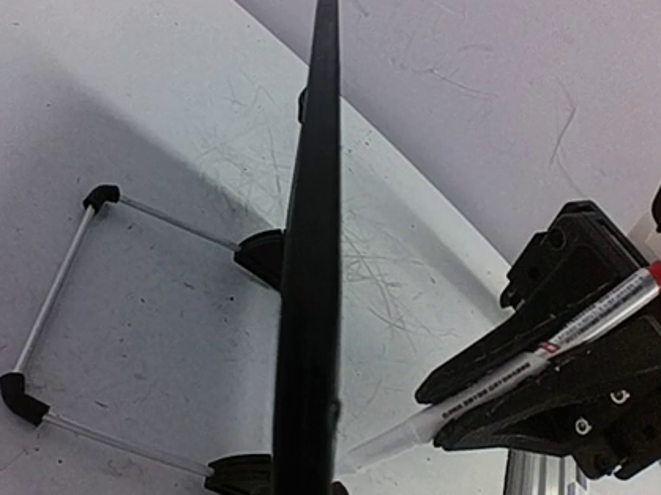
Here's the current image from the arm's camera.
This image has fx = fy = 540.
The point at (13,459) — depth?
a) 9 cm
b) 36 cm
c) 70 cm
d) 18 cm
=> d
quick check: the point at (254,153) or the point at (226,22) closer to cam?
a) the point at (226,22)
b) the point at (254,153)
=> b
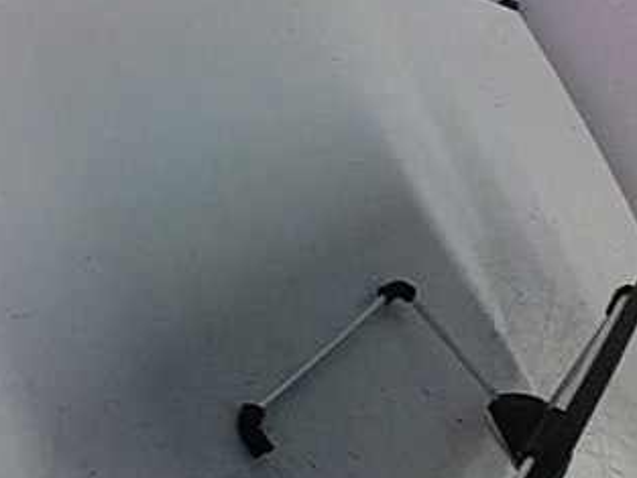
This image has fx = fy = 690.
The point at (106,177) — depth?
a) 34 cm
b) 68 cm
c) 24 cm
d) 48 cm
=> a
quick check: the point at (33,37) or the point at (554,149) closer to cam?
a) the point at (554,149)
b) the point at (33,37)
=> b
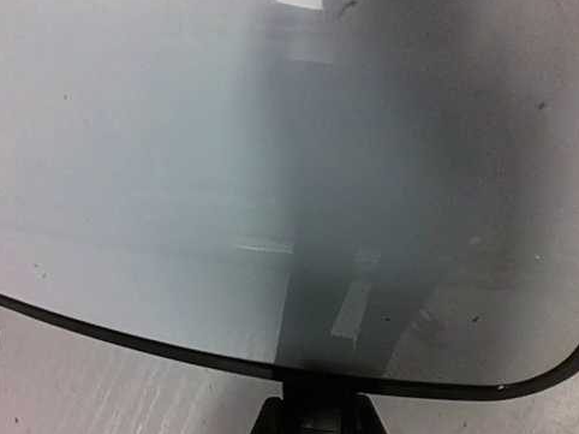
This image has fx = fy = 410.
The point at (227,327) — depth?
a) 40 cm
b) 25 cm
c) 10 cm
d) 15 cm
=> c
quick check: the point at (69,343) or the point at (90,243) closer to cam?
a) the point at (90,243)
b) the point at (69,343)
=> a
